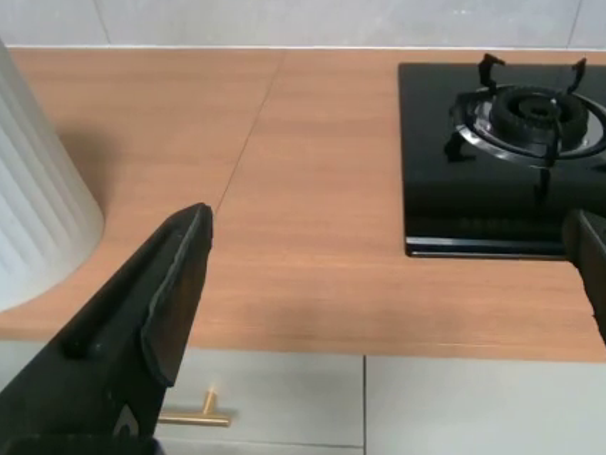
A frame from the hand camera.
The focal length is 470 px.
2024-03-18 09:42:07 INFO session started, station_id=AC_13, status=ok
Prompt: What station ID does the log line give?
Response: AC_13

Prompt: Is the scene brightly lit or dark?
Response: The scene is fairly brightly and evenly lit.

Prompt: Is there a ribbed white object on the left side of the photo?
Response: Yes, a ribbed white object is partly visible on the left.

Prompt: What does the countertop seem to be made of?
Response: The countertop seems to be made of wood or a wood-look laminate.

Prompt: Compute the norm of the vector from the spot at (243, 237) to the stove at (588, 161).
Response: About 0.363 metres

